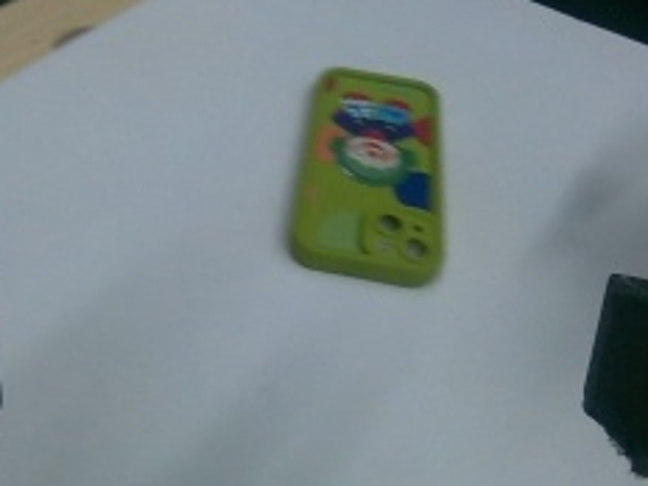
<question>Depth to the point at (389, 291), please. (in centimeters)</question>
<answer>29.4</answer>
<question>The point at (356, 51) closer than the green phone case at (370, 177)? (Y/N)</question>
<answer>N</answer>
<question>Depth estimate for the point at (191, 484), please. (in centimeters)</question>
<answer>22.1</answer>
